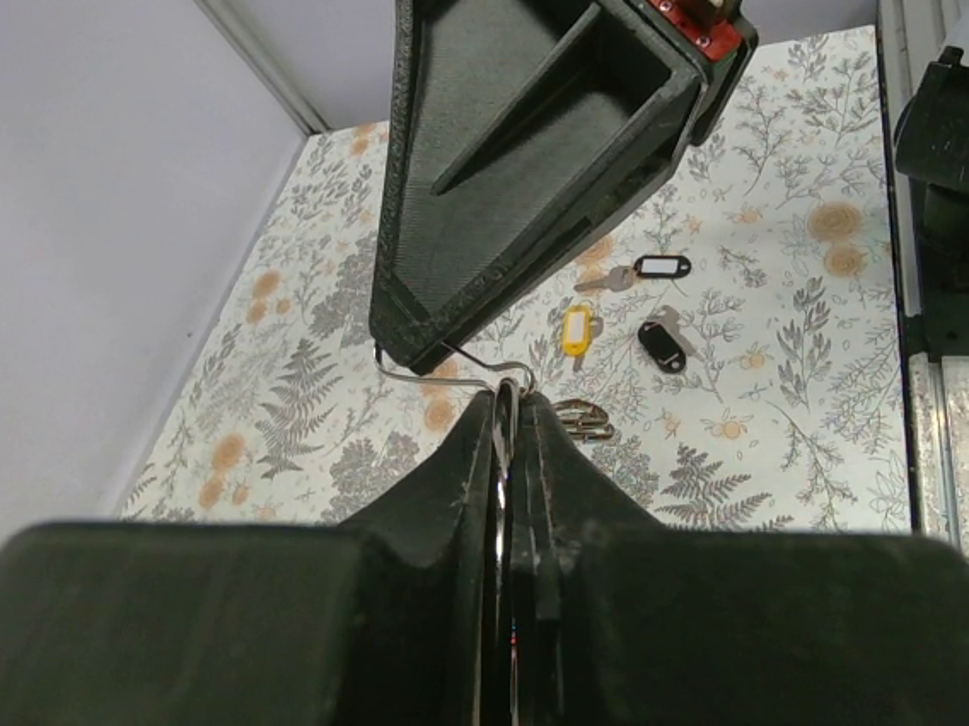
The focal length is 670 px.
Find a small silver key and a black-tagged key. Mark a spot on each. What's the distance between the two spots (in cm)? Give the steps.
Small silver key: pixel (620, 282), depth ~ 57.6 cm
Black-tagged key: pixel (654, 334), depth ~ 52.3 cm
Offset in the image plane ~ 4.9 cm
Depth offset = 57.6 - 52.3 = 5.3 cm
Total distance = sqrt(offset in the image plane**2 + depth offset**2) = sqrt(4.9**2 + 5.3**2) = 7.2 cm
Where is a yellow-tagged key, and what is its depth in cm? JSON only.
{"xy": [577, 317], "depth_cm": 56.8}
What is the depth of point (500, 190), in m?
0.134
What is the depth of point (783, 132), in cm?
59.4
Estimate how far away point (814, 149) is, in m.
0.572
